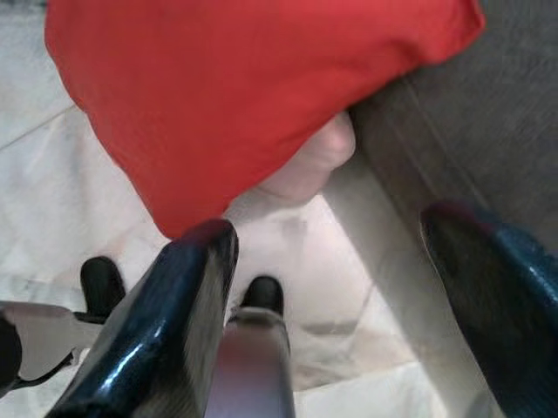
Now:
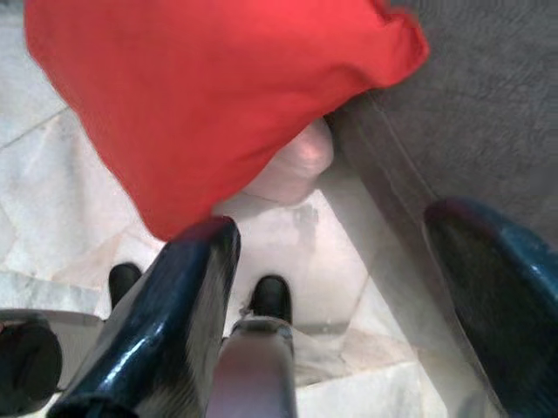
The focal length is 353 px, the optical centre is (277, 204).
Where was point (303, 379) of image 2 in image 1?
[312, 380]
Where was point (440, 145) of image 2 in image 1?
[477, 126]
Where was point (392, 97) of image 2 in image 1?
[430, 79]
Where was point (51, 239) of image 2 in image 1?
[53, 240]
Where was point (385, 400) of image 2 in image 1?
[395, 401]
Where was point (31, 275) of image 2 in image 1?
[31, 278]
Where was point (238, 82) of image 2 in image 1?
[287, 59]
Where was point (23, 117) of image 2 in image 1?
[26, 115]
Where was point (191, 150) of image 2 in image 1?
[225, 134]
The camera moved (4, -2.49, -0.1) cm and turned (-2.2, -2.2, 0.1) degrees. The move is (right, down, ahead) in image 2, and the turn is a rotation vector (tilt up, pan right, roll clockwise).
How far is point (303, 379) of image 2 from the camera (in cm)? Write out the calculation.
Match in image 1: (312, 380)
Lens distortion: small
With the camera's turn undone = (312, 380) rotated by (2.2, 2.2, -0.1) degrees = (325, 364)
Parallax in x = 325 - 303 = 22 px
Pixels from centre = 325 - 277 = 48 px
Depth = (focal length · move right - pixels from centre · move ahead) / parallax = (353 · 4 - 48 · (-0.1)) / 22 = (1412 - (-4.8)) / 22 = 1416.8 / 22 = 64.4 cm
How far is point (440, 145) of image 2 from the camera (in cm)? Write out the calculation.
Match in image 1: (477, 126)
Lens distortion: small
With the camera's turn undone = (477, 126) rotated by (2.2, 2.2, -0.1) degrees = (497, 109)
Parallax in x = 497 - 440 = 57 px
Pixels from centre = 497 - 277 = 220 px
Depth = (focal length · move right - pixels from centre · move ahead) / parallax = (353 · 4 - 220 · (-0.1)) / 57 = (1412 - (-22)) / 57 = 1434 / 57 = 25.2 cm
